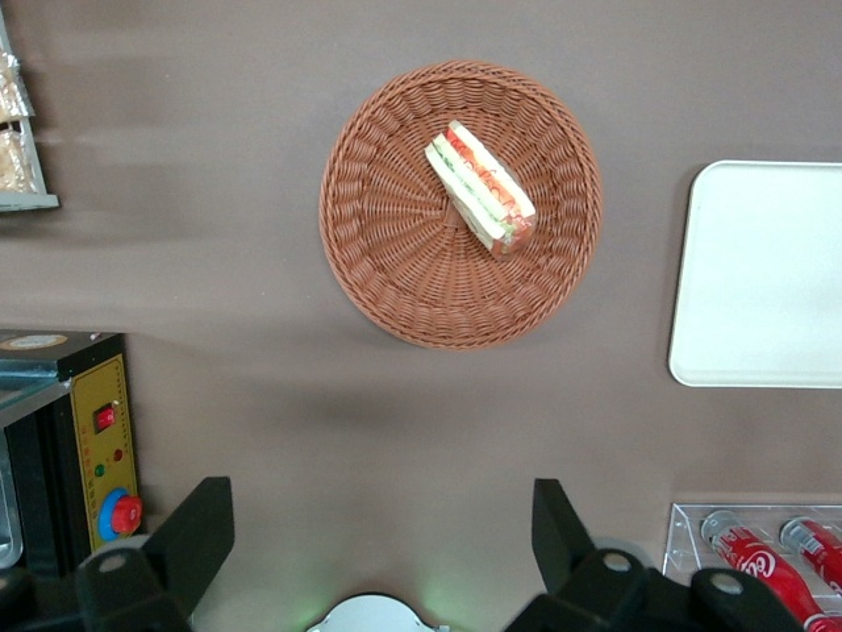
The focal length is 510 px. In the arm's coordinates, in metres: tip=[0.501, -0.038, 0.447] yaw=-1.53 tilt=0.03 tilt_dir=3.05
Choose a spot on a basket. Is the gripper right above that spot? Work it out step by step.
Basket: at (404, 257)
Where the gripper would land: (413, 293)
Error right in the picture ≈ -0.009 m
Error up in the picture ≈ 0.042 m
Picture right, in the arm's axes = (cos(yaw), sin(yaw)) = (cos(-1.53), sin(-1.53)) = (0.041, -0.999)
Picture up, in the arm's axes = (-sin(yaw), cos(yaw)) = (0.999, 0.041)
Move = error right × picture right + error up × picture up = -0.009 × (0.041, -0.999) + 0.042 × (0.999, 0.041) = (0.042, 0.011) m
Target = tip + move = (0.501, -0.038) + (0.042, 0.011) = (0.543, -0.027) m
Length of the move = √(0.042² + 0.011²) = 0.043 m
Lined up (within 0.02 m)? 0.043 ≥ 0.02, so no
